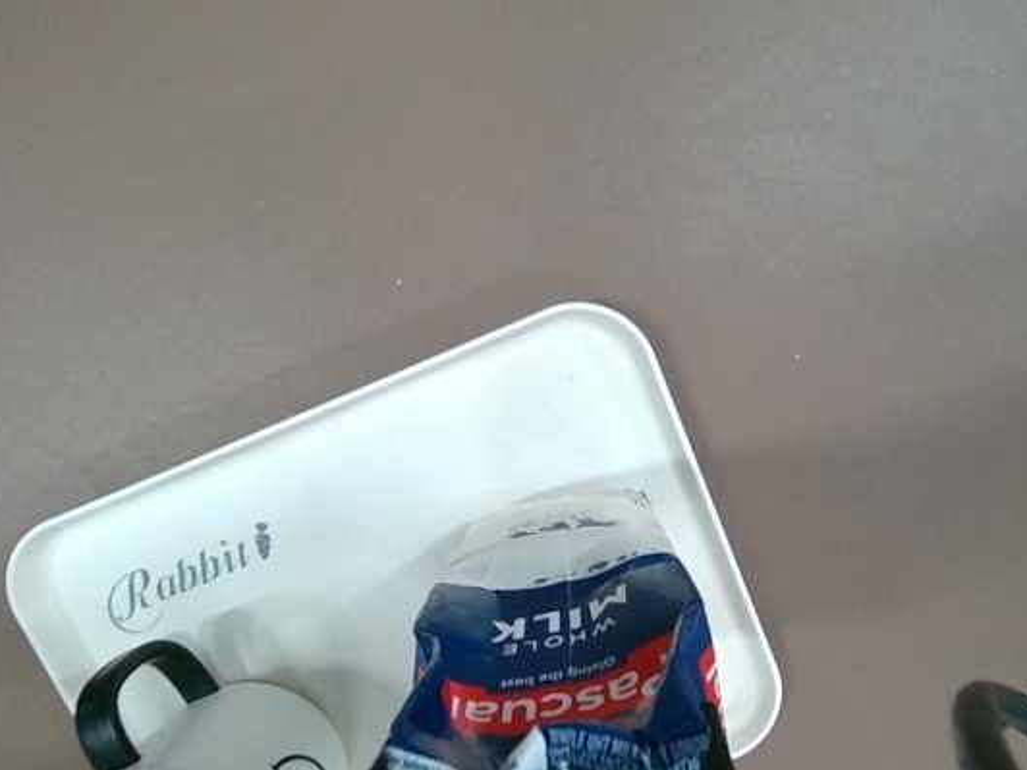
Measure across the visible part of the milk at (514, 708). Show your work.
Actual size ≈ 5.7 cm
Opposite edges: (401, 712), (721, 703)
Apparent size = √((721 - 401)² + (712 - 703)²) = 320 px
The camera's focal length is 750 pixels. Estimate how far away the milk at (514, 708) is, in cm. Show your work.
Distance = focal length · actual size / apparent size = 750 · 5.7 / 320 = 13.4 cm
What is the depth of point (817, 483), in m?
0.338
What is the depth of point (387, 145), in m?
0.312
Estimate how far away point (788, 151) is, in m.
0.313
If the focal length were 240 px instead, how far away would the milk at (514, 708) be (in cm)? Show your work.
Distance = focal length · actual size / apparent size = 240 · 5.7 / 320 = 4.3 cm
